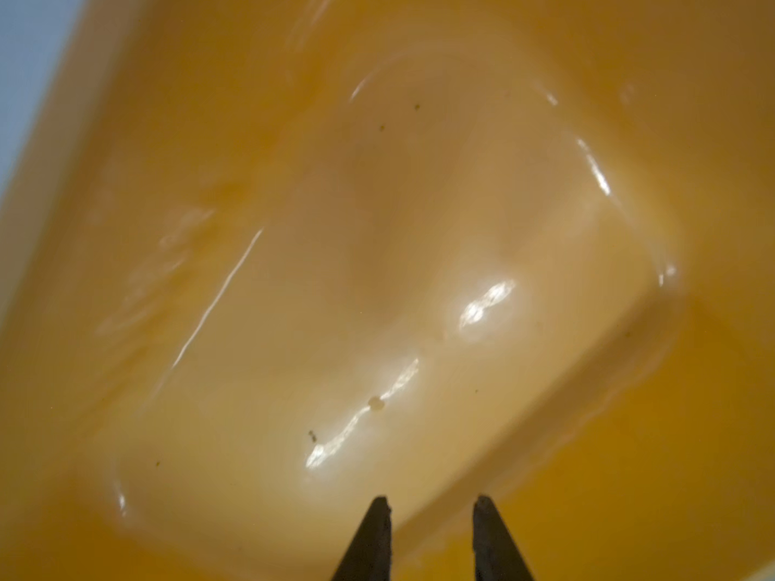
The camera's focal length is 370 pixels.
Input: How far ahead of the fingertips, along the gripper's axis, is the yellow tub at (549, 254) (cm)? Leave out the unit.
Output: 5.6
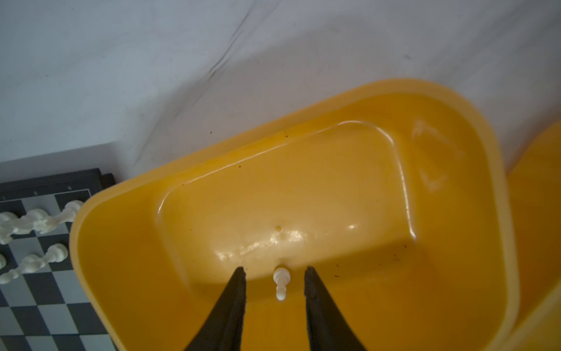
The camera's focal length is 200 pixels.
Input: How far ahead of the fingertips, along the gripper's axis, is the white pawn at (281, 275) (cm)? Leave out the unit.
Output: 5.7
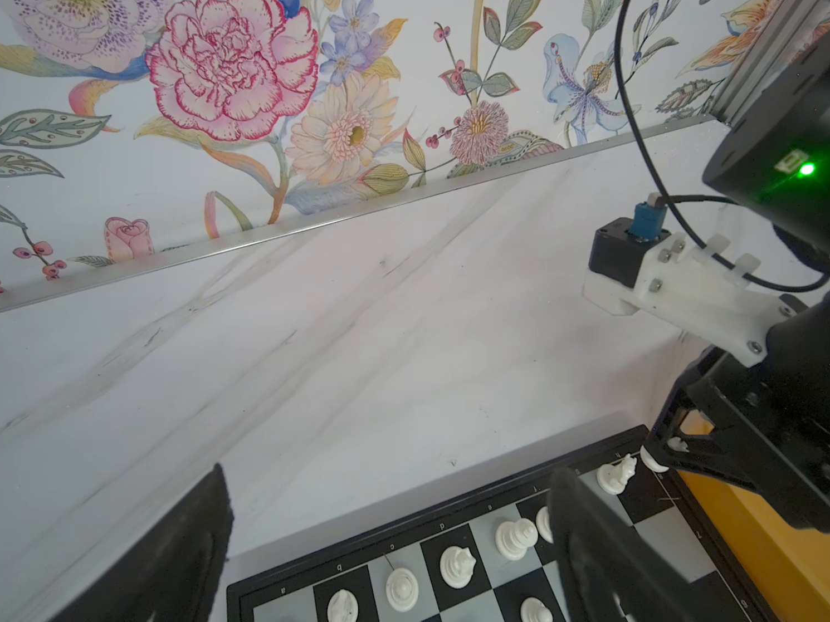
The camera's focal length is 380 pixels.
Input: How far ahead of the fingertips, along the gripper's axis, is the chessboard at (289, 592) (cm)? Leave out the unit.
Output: 6.5
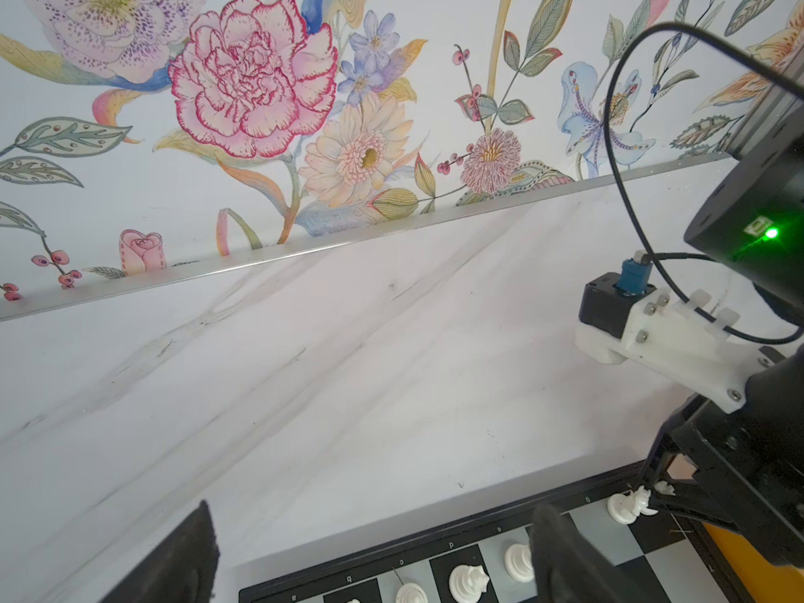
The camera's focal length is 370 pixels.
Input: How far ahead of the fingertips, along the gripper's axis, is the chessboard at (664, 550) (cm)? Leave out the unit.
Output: 9.5
